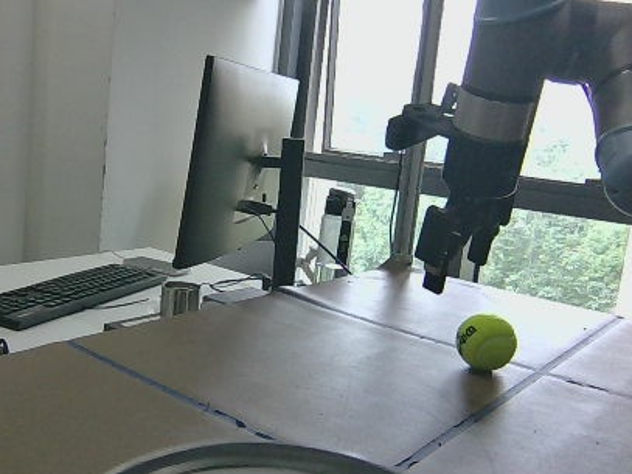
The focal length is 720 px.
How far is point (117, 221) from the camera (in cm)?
257.6
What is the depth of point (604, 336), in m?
1.05
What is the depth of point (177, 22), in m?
2.65
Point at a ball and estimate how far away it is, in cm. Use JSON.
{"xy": [485, 336], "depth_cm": 82.4}
